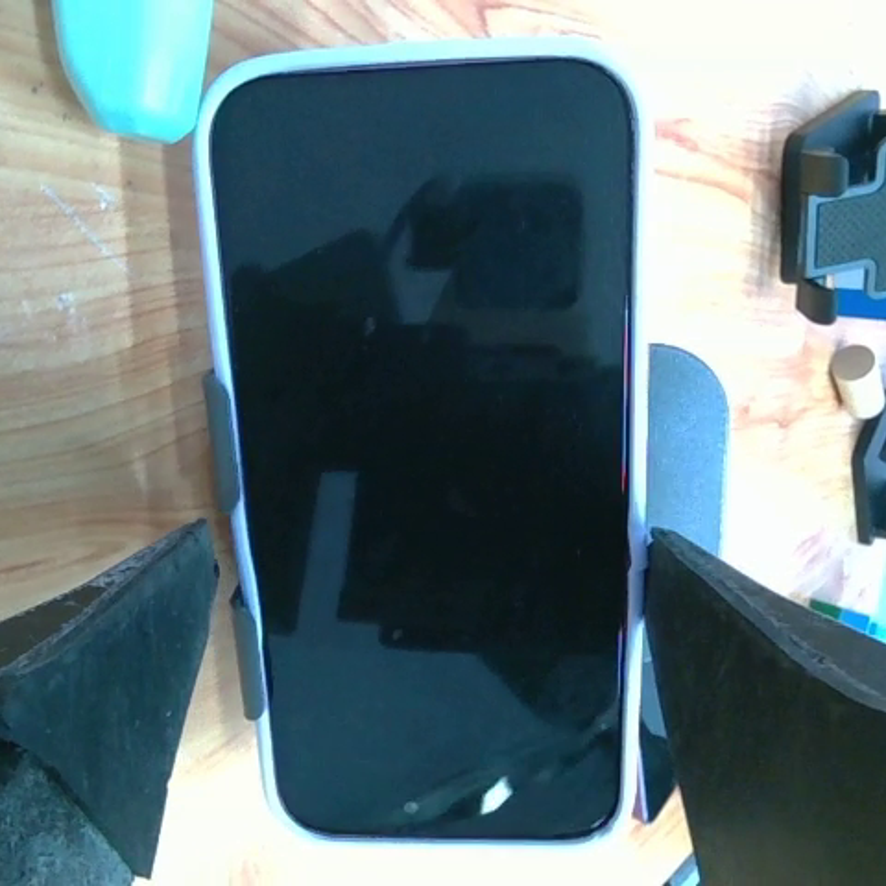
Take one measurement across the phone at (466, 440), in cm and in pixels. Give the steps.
Real size ~ 7.4 cm
Edges: (235, 440), (643, 440)
Apparent size = 643 - 235 = 408 px
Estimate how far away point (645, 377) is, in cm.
14.1
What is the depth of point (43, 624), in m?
0.095
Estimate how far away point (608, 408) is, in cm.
14.1
